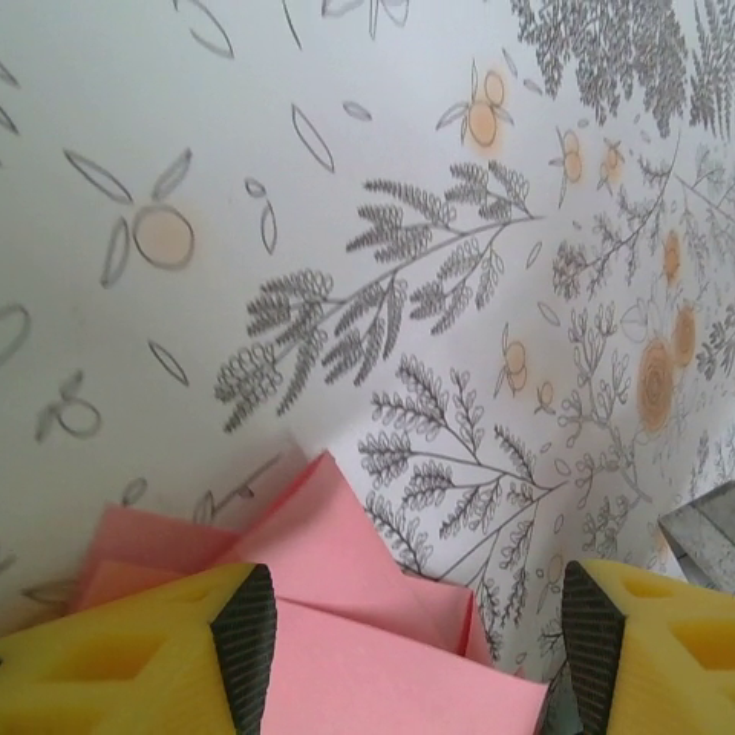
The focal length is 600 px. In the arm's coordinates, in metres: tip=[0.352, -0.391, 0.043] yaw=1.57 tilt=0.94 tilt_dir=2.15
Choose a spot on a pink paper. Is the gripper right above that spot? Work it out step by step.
Pink paper: pixel (348, 677)
Going straight down, the gripper lands at: (336, 561)
Error right in the image ≈ 0.004 m
Error up in the image ≈ -0.023 m
Image right, in the arm's axes = (cos(yaw), sin(yaw)) = (cos(1.57), sin(1.57)) = (0.001, 1.000)
Image up, in the arm's axes = (-sin(yaw), cos(yaw)) = (-1.000, 0.001)
Move = error right × image right + error up × image up = 0.004 × (0.001, 1.000) + (-0.023) × (-1.000, 0.001) = (0.023, 0.004) m
Goal = tip + move = (0.352, -0.391) + (0.023, 0.004) = (0.375, -0.387) m
Length of the move = √(0.023² + 0.004²) = 0.023 m
Lined up (within 0.02 m)? 0.023 ≥ 0.02, so no
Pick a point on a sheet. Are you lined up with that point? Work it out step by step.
Sheet: pixel (470, 248)
Going straight down, the gripper lands at: (336, 561)
Error right in the image ≈ 0.048 m
Error up in the image ≈ 0.063 m
Image right, in the arm's axes = (cos(yaw), sin(yaw)) = (cos(1.57), sin(1.57)) = (0.001, 1.000)
Image up, in the arm's axes = (-sin(yaw), cos(yaw)) = (-1.000, 0.001)
Move = error right × image right + error up × image up = 0.048 × (0.001, 1.000) + 0.063 × (-1.000, 0.001) = (-0.063, 0.048) m
Goal = tip + move = (0.352, -0.391) + (-0.063, 0.048) = (0.289, -0.343) m
Length of the move = √((-0.063)² + 0.048²) = 0.079 m
Lined up (within 0.02 m)? 0.079 ≥ 0.02, so no
